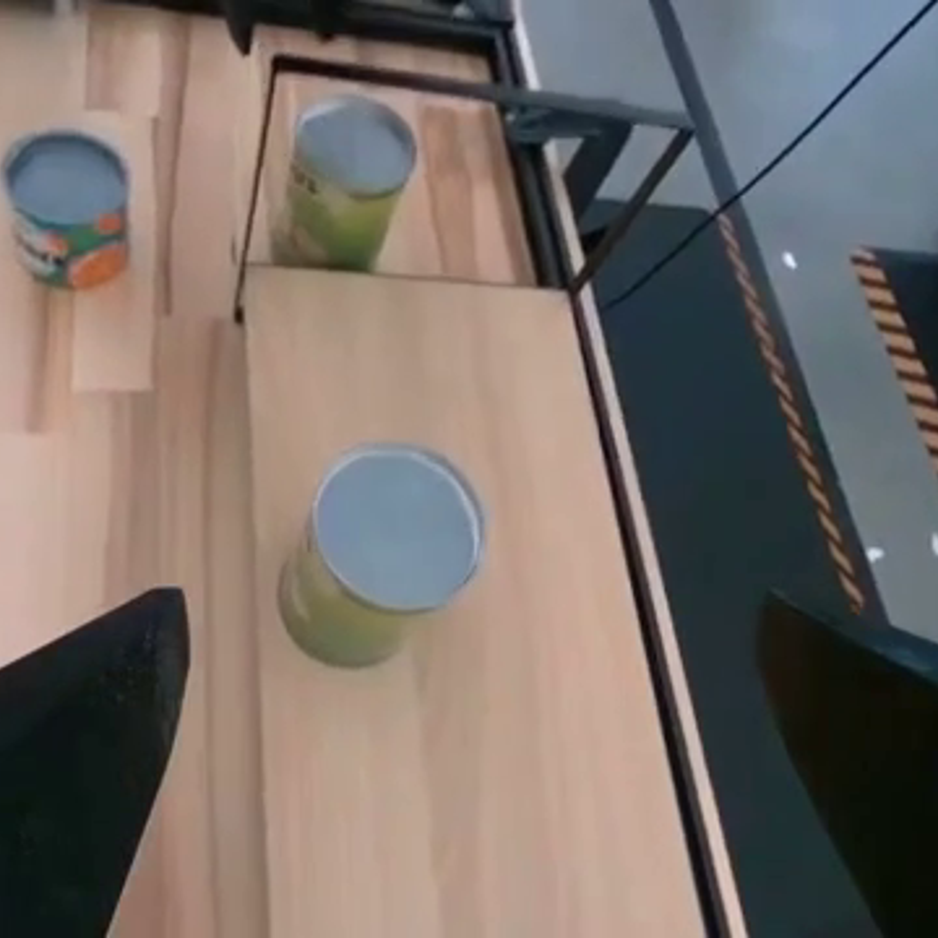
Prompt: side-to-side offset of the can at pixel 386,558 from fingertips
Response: left by 1.8 cm

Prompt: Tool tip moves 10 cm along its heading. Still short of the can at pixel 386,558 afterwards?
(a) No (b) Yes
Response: b

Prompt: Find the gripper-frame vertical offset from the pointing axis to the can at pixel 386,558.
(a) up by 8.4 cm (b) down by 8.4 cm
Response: b

